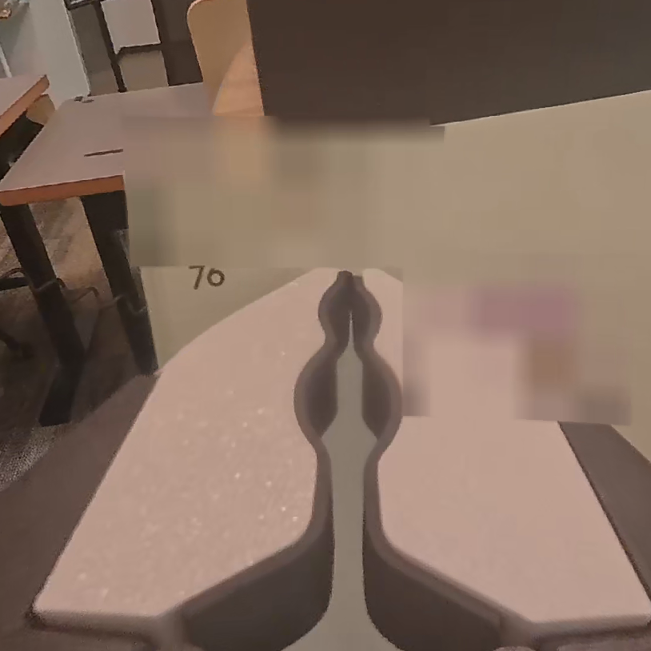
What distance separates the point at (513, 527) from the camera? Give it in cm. 7.2 cm.
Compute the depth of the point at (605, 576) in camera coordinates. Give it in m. 0.067 m.
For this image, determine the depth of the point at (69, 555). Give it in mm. 70 mm.
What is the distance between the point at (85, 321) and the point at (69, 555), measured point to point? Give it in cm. 223.9 cm.
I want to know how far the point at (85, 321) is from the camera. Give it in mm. 2176 mm.
